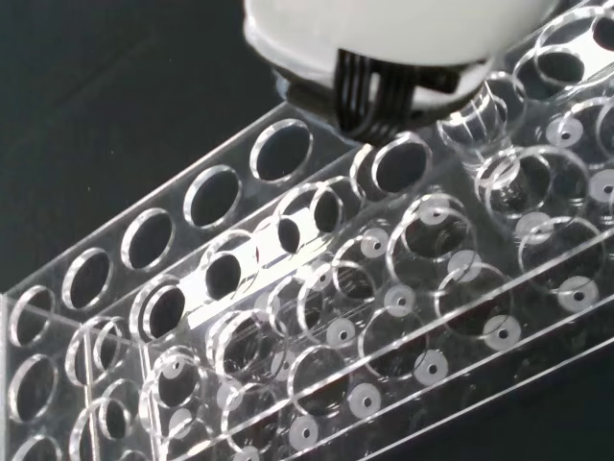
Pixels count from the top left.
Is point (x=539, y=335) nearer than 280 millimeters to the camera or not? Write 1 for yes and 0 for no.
1
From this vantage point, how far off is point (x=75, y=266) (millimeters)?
181 millimeters
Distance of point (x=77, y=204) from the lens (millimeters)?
316 millimeters
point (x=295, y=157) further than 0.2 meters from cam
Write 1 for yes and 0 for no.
1
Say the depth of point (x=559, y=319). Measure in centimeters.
17.2 centimeters
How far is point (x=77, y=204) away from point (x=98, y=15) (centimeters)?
14.9 centimeters
